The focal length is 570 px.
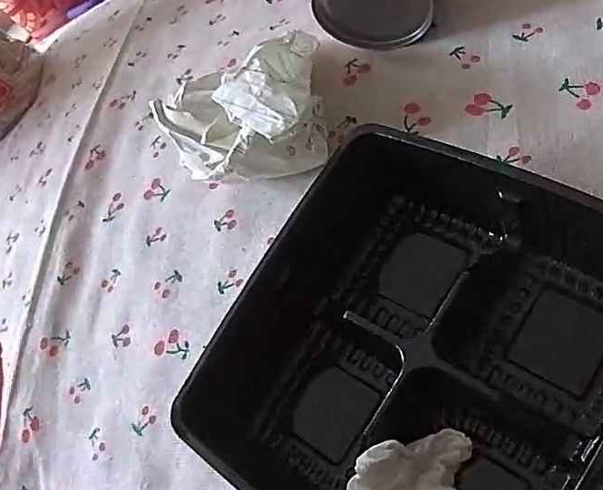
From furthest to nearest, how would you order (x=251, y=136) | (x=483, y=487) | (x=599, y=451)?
(x=251, y=136) > (x=483, y=487) > (x=599, y=451)

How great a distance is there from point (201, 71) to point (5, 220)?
0.158 m

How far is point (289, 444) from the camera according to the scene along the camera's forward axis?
169mm

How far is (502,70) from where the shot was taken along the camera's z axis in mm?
206

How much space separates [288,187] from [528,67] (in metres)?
0.106

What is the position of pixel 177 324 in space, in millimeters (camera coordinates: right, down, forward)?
(-50, 31, 222)

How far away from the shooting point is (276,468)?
159 mm

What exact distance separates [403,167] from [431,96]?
0.055 metres

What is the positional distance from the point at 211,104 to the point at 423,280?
0.103 m

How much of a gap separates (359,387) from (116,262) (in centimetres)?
14.5

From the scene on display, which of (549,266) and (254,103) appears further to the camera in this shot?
(254,103)

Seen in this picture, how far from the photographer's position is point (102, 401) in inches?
8.85

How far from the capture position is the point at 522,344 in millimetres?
152

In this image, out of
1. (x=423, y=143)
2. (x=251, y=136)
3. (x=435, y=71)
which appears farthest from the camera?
(x=435, y=71)

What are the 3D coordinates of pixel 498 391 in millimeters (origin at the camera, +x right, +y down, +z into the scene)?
(50, 37, 135)

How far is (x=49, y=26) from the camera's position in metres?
1.375

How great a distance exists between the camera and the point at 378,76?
0.234m

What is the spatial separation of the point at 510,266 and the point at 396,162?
0.158 ft

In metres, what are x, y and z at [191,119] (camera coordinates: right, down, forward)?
(-0.042, -0.049, 0.209)

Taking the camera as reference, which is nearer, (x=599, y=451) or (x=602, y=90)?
(x=599, y=451)

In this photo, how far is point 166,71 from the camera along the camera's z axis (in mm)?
319

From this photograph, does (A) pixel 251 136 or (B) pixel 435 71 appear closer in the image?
(A) pixel 251 136

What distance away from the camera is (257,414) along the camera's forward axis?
176mm
